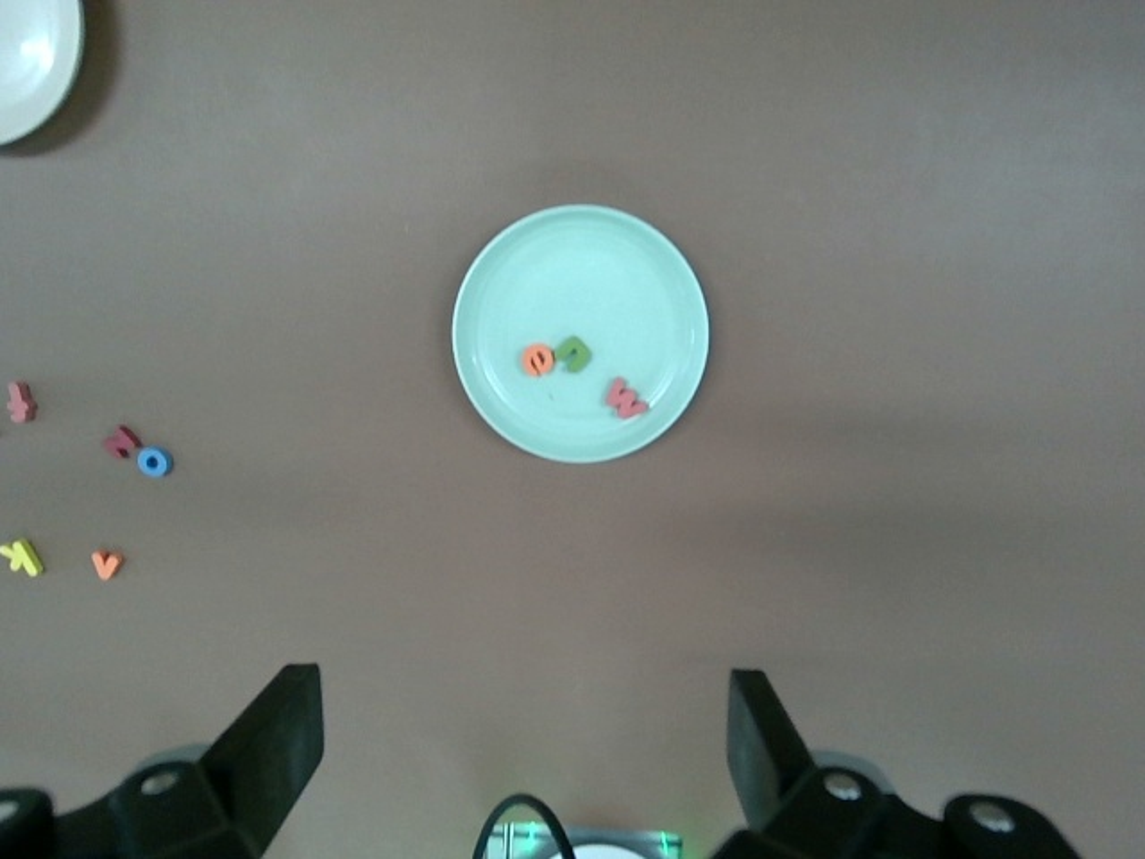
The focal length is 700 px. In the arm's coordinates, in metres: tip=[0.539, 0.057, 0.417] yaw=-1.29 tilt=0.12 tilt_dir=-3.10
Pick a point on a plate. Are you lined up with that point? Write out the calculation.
Plate: pixel (585, 272)
Spot straight below the gripper: (572, 387)
Offset right in the image ~ 0.012 m
Offset up in the image ~ 0.092 m
Image right, in the arm's axes = (cos(yaw), sin(yaw)) = (cos(-1.29), sin(-1.29)) = (0.277, -0.961)
Image up, in the arm's axes = (-sin(yaw), cos(yaw)) = (0.961, 0.277)
Move = offset right * image right + offset up * image up = 0.012 * (0.277, -0.961) + 0.092 * (0.961, 0.277) = (0.092, 0.014) m
Target = tip + move = (0.539, 0.057) + (0.092, 0.014) = (0.631, 0.071) m
Distance to move = sqrt(0.092**2 + 0.014**2) = 0.093 m
Lined up (within 0.02 m)? 0.093 >= 0.02, so no
